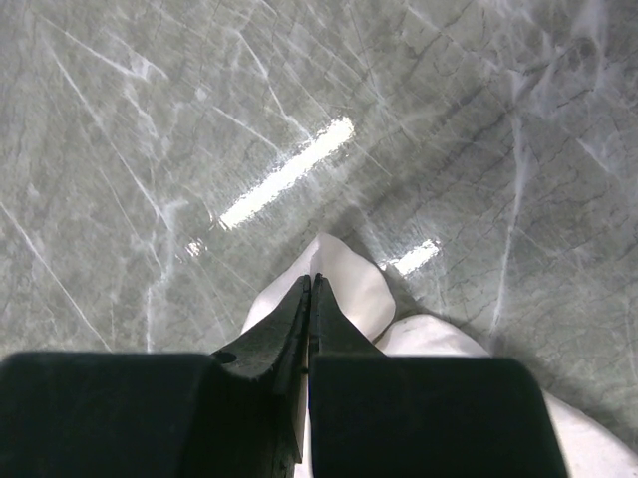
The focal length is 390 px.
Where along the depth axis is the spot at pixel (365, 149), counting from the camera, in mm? roughly 160mm
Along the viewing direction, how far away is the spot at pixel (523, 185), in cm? roughly 14.7cm
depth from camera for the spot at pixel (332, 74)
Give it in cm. roughly 15.1cm
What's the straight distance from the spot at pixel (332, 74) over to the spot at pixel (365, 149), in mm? roughly 32mm
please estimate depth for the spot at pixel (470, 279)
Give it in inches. roughly 6.7in
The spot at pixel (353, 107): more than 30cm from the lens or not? no
